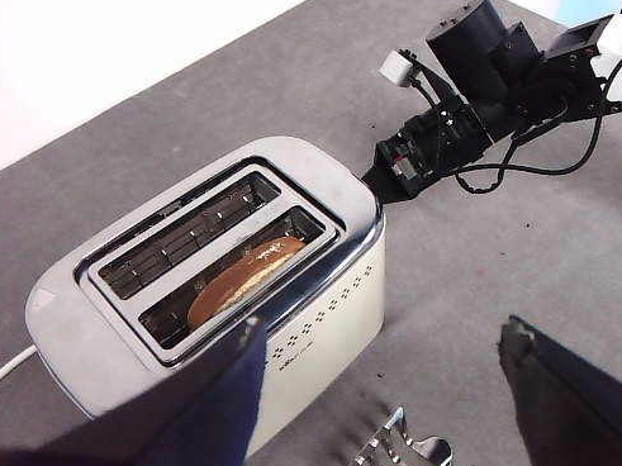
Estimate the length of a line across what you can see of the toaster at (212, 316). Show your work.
Physical size ≈ 24.0 cm
Edge pixels: (80, 407), (379, 204)
Apparent size = √((379 − 80)² + (407 − 204)²) = 361 px
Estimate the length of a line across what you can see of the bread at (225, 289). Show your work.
Physical size ≈ 9.5 cm
Edge pixels: (188, 318), (294, 238)
Apparent size = √((294 − 188)² + (318 − 238)²) = 133 px
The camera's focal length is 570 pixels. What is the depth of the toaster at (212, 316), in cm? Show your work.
Distance = focal length × physical size / apparent size = 570 × 24.0 / 361 = 37.9 cm
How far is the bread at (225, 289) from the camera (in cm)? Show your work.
Distance = focal length × physical size / apparent size = 570 × 9.5 / 133 = 40.7 cm
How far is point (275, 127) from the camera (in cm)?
76.2
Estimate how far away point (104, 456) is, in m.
0.07
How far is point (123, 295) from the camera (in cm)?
41.2
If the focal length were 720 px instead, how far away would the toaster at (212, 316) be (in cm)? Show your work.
Distance = focal length × physical size / apparent size = 720 × 24.0 / 361 = 47.9 cm
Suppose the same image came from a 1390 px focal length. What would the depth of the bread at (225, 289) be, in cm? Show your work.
Distance = focal length × physical size / apparent size = 1390 × 9.5 / 133 = 99.3 cm
